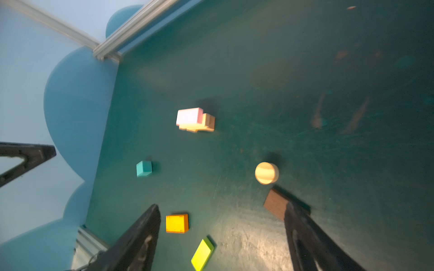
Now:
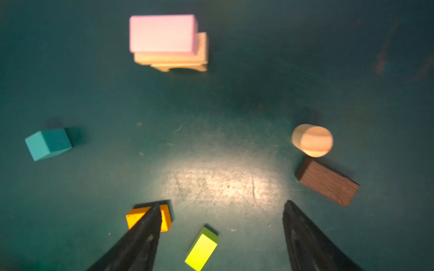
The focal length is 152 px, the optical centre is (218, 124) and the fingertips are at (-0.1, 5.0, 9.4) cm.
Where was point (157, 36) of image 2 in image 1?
[186, 117]
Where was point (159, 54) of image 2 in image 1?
[187, 125]
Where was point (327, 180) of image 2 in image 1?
[282, 206]
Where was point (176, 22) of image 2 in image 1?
[192, 111]
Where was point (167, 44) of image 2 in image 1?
[189, 120]
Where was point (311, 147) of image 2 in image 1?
[261, 176]
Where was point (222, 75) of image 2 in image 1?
[221, 132]
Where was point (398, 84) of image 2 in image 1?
[334, 134]
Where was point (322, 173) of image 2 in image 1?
[277, 200]
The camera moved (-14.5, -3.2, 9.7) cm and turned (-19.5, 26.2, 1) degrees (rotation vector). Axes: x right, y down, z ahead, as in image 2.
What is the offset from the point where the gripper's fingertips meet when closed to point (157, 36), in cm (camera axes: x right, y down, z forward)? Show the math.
Match in image 1: (186, 117)
Lens distortion: small
Corrected for the turn = (186, 117) rotated by (19.5, -26.2, -1) degrees = (90, 53)
Disparity in x = 90 − 157 = -67 px
Pixels from centre = 90 − 218 = -128 px
Depth = (focal length × move right − pixels from centre × move ahead) ÷ disparity = (152 × (-14.5) − (-128) × 9.7) ÷ (-67) = (-2204 − (-1241.6)) ÷ (-67) = -962.4 ÷ (-67) = 14.4 cm
Right of the camera ≈ -5.7 cm
Down from the camera ≈ -7.9 cm
Offset = (right, down, depth) − fingertips = (-5.7, -7.9, 14.4) − (-0.1, 5.0, 9.4) = (-5.6, -12.9, 5.0) cm
Would the fingertips close on that exact spot? no
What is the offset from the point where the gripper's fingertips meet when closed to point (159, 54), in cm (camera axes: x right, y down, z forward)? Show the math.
Match in image 1: (187, 125)
Lens distortion: small
Corrected for the turn = (187, 125) rotated by (19.5, -26.2, -1) degrees = (94, 65)
Disparity in x = 94 − 159 = -65 px
Pixels from centre = 94 − 218 = -124 px
Depth = (focal length × move right − pixels from centre × move ahead) ÷ disparity = (152 × (-14.5) − (-124) × 9.7) ÷ (-65) = (-2204 − (-1202.8)) ÷ (-65) = -1001.2 ÷ (-65) = 15.4 cm
Right of the camera ≈ -5.9 cm
Down from the camera ≈ -6.6 cm
Offset = (right, down, depth) − fingertips = (-5.9, -6.6, 15.4) − (-0.1, 5.0, 9.4) = (-5.8, -11.6, 6.0) cm
Would the fingertips close on that exact spot? no
